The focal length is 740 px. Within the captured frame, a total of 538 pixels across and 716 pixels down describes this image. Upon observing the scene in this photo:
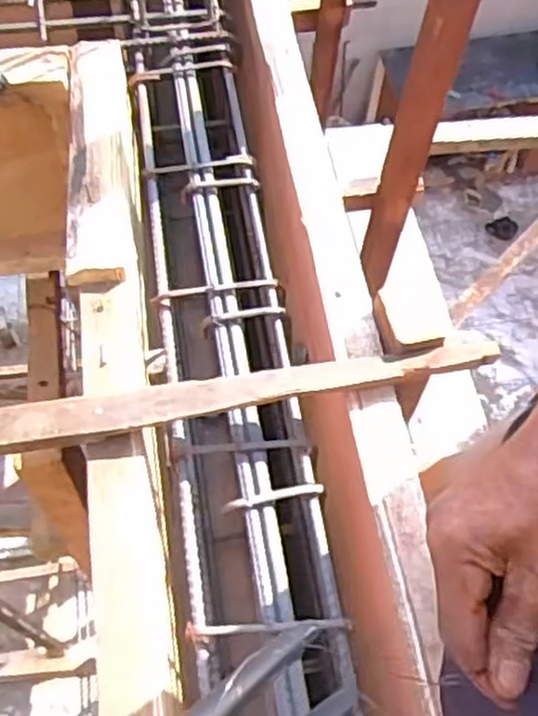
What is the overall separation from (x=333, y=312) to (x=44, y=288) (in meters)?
0.627

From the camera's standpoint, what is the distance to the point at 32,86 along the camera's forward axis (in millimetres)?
880

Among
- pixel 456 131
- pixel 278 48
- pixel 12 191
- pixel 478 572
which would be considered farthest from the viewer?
pixel 456 131

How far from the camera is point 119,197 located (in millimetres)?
799

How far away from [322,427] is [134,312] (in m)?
0.234

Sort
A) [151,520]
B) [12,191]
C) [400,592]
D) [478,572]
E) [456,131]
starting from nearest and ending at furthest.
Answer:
[478,572] → [400,592] → [151,520] → [12,191] → [456,131]

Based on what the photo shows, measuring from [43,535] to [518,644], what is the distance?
0.783m

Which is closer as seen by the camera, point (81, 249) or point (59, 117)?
point (81, 249)

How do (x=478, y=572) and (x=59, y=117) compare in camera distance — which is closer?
(x=478, y=572)

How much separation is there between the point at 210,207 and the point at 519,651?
1.986ft

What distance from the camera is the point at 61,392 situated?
1.153 meters

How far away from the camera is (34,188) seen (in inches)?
43.76

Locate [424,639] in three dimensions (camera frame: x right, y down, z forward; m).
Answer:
(0.123, 0.223, 0.616)

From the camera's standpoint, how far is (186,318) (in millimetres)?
1100

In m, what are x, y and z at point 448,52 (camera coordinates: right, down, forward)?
(0.278, -0.473, 1.121)

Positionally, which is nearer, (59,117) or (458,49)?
(59,117)

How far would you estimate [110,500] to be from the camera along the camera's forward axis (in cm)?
68.8

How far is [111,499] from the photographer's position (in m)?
0.689

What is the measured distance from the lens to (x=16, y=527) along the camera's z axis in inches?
47.31

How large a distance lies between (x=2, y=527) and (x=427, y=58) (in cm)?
101.2

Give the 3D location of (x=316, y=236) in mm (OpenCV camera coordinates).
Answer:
(52, -133, 801)

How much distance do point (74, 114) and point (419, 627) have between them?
0.658 meters

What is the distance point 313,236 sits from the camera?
79.9 centimetres
